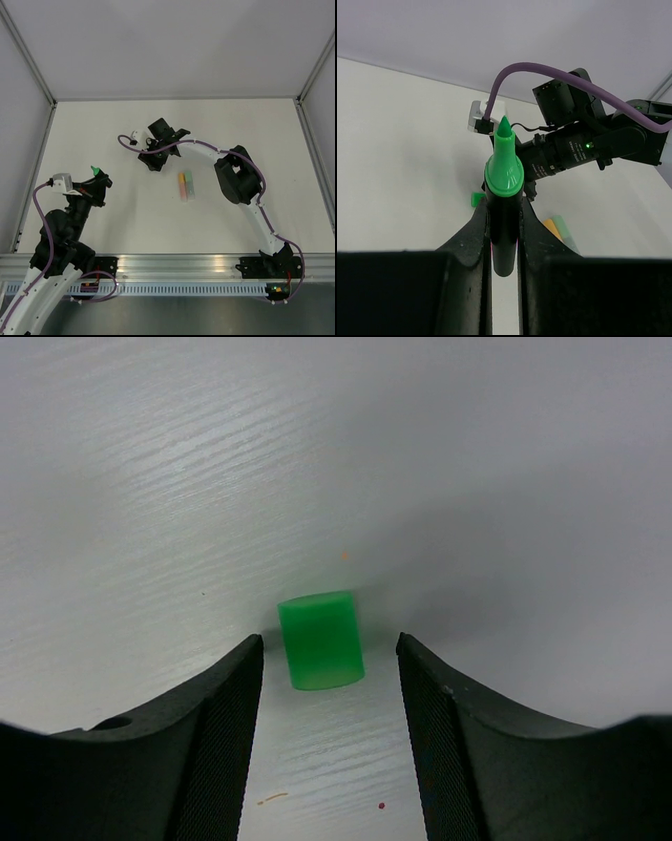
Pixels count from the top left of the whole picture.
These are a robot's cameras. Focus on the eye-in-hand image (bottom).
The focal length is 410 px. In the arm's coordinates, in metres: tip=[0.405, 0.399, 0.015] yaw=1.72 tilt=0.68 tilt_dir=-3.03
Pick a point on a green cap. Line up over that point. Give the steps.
Green cap: pixel (321, 640)
Going straight down, the gripper lands at: (328, 647)
Gap right in the image ≈ -0.002 m
Gap up in the image ≈ 0.004 m
Image right, in the arm's axes = (cos(yaw), sin(yaw)) = (cos(1.72), sin(1.72)) = (-0.149, 0.989)
Image up, in the arm's axes = (-sin(yaw), cos(yaw)) = (-0.989, -0.149)
Move = gap right * image right + gap up * image up = -0.002 * (-0.149, 0.989) + 0.004 * (-0.989, -0.149) = (-0.004, -0.003) m
New position = tip + move = (0.405, 0.399) + (-0.004, -0.003) = (0.401, 0.396) m
Length of the move = sqrt((-0.004)^2 + (-0.003)^2) = 0.005 m
Lined up to begin with (within 0.02 m)? 0.005 < 0.02, so yes
